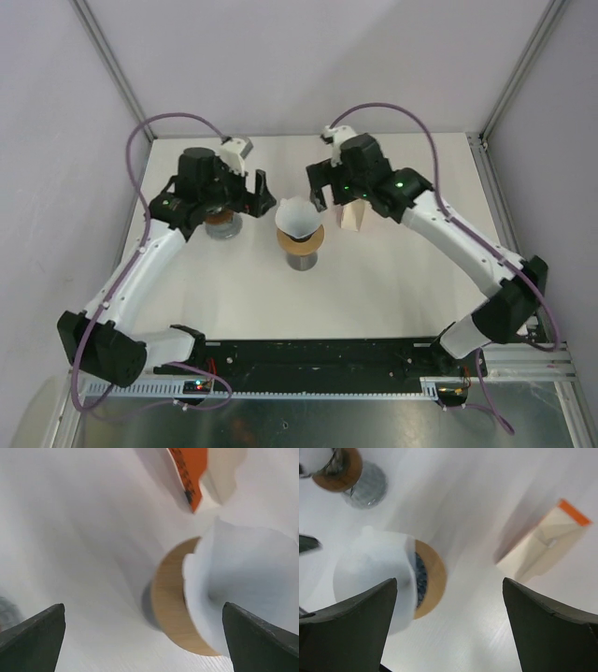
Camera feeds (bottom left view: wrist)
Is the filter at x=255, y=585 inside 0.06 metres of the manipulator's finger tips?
No
